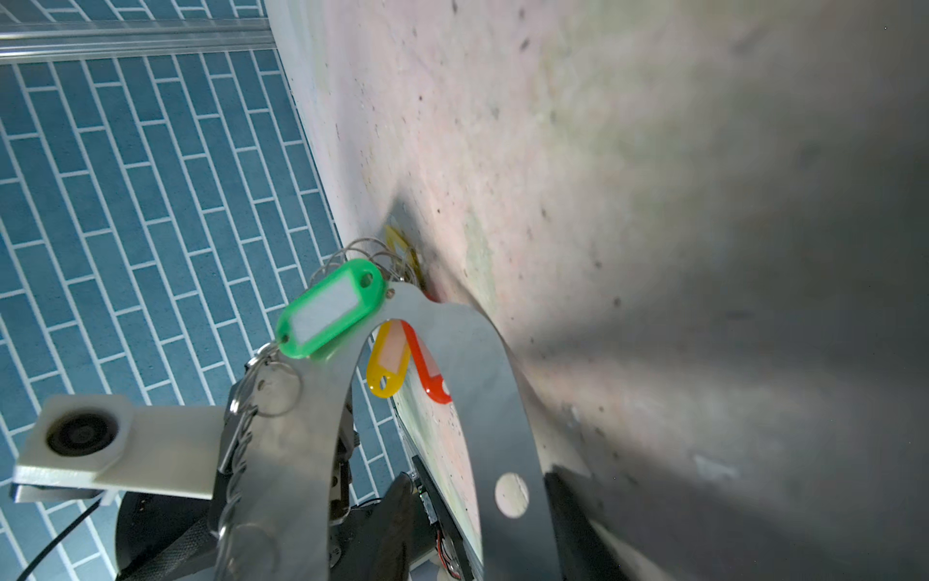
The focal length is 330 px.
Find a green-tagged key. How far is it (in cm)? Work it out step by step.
Location: (346, 295)
Edges: (278, 343), (380, 272)
Apparent size = sqrt((380 - 278)^2 + (343 - 272)^2) = 124 px
True size ≈ 4.6 cm
Depth = focal length * true size / apparent size = 330 * 4.6 / 124 = 12.2 cm
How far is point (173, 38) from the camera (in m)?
0.563
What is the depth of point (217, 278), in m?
0.595
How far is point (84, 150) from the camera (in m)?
0.534
